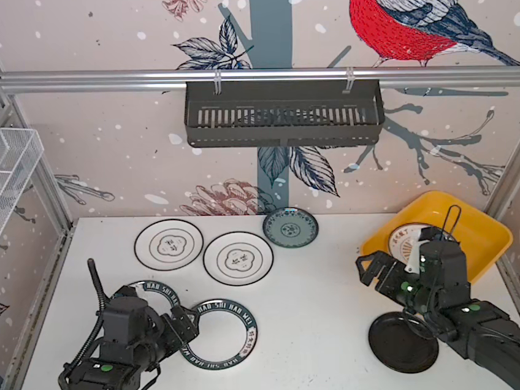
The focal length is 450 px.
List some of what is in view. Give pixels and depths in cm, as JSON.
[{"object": "black hanging wire basket", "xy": [218, 114], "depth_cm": 95.2}, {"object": "white plate black rings", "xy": [160, 244], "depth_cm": 117.1}, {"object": "black round plate", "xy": [400, 340], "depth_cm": 96.8}, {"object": "small teal patterned plate", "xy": [286, 227], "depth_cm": 121.2}]
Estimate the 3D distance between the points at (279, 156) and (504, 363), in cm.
73.9
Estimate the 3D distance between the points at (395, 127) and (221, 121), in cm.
42.5
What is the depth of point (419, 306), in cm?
71.4
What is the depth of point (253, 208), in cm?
124.9
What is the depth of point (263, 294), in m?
1.077
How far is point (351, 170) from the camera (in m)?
1.166
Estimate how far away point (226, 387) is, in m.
0.923
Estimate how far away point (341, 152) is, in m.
1.122
